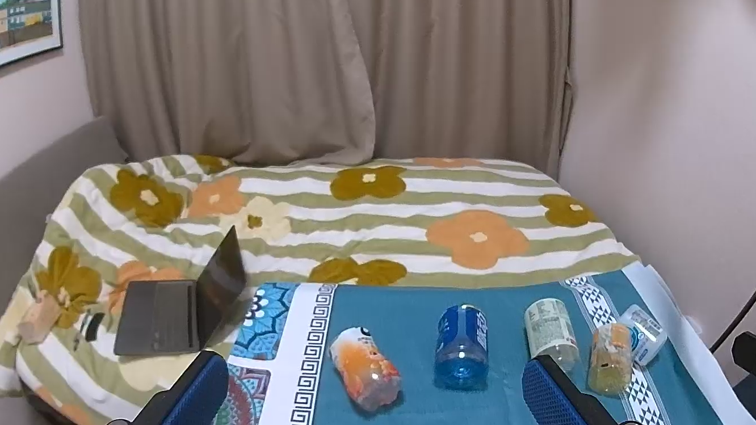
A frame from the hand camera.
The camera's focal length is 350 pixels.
Which way does the amber cup at 611,357 slide in the picture if it's pulled toward the orange cup at 366,370, left or right? left
To spot the white cup at 642,326 near the beginning of an edge-to-edge sweep of the photo, should the sweep begin at the right or left edge? right
Suppose a depth-based mist overlay is applied to the picture. Which of the blue cup at 462,346 or the open laptop would be hidden less by the mist? the blue cup
If you numbered the blue cup at 462,346 and the open laptop from left to right, which would get number 1: the open laptop or the blue cup at 462,346? the open laptop
With only the camera's flash as light, would the pale green-labelled cup at 550,331 receive less flash light than the open laptop? no
If the camera rolled a half turn around its lens axis, which side of the image would the pale green-labelled cup at 550,331 be on, right or left? left
